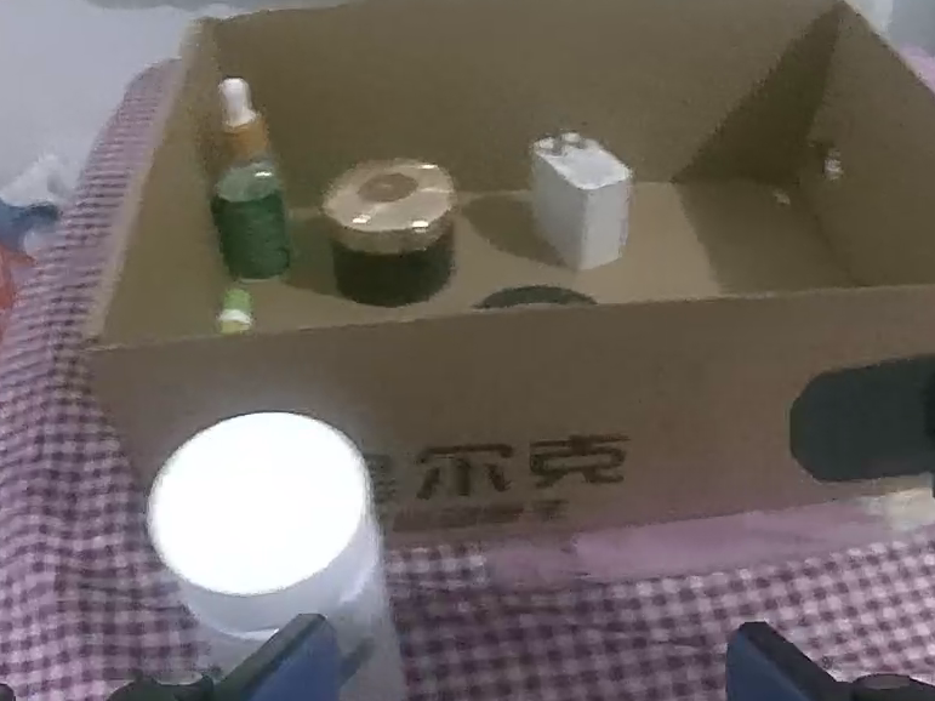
the round lid at (386, 206) breadth: 5.4 cm
the brown box at (817, 217) ↔ the round lid at (386, 206) distance: 21.8 cm
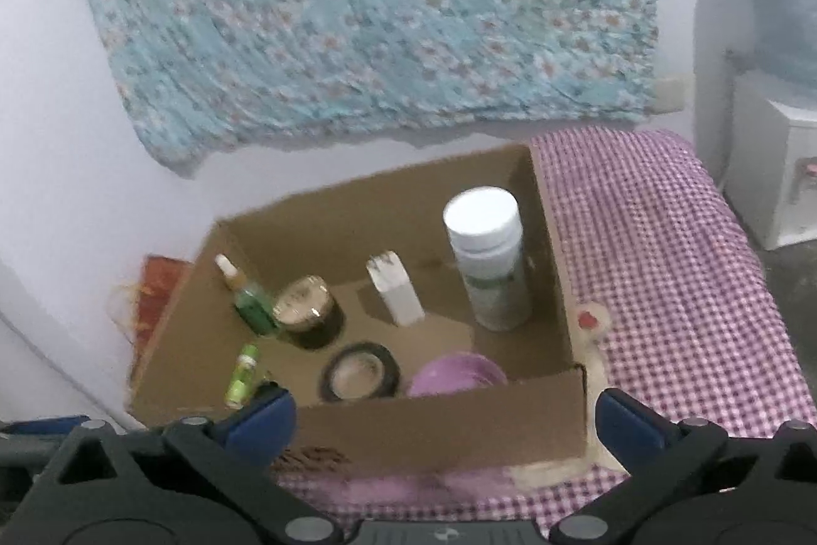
the white bottle at (480, 219) breadth: 4.5 cm
the white bottle at (480, 219) ↔ the cardboard box at (326, 234) distance: 17.3 cm
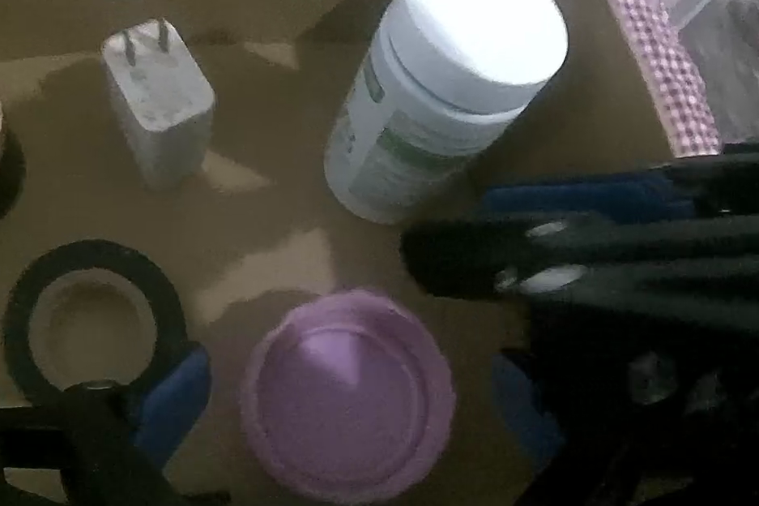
the pink lid at (347, 394) breadth: 7.0 cm
